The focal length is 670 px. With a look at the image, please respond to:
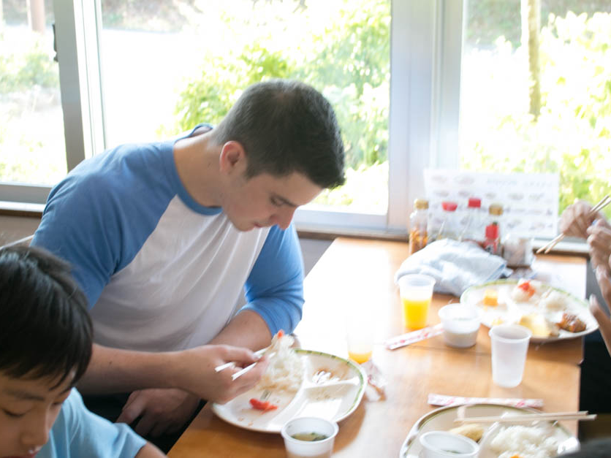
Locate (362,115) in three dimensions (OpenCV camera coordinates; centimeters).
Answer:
(21, -42, 246)

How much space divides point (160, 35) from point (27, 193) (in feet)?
2.99

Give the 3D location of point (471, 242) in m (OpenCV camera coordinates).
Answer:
(0.51, 0.04, 2.08)

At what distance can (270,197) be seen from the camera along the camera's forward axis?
138 centimetres

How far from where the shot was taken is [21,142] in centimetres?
287

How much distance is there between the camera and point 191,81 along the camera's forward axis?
8.61 ft

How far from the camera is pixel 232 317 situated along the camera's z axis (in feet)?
5.43

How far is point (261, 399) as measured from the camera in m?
1.26

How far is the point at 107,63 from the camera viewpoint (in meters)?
2.73

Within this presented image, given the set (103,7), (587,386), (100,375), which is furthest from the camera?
(103,7)

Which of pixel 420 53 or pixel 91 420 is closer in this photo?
pixel 91 420

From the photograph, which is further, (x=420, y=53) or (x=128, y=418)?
(x=420, y=53)

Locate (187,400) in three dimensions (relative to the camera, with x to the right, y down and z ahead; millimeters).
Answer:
(-250, 364, 1409)

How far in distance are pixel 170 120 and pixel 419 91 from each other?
1.01 m

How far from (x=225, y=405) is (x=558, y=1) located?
5.70 feet

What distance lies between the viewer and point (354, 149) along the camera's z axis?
8.21 feet

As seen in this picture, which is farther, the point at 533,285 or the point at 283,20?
the point at 283,20

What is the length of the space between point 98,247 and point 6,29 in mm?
1880

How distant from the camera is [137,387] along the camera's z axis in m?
1.29

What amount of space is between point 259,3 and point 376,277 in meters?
1.15

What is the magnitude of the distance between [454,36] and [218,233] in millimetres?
1231

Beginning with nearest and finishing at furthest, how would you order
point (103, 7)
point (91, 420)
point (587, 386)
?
point (91, 420) < point (587, 386) < point (103, 7)

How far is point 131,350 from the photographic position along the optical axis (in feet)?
4.44
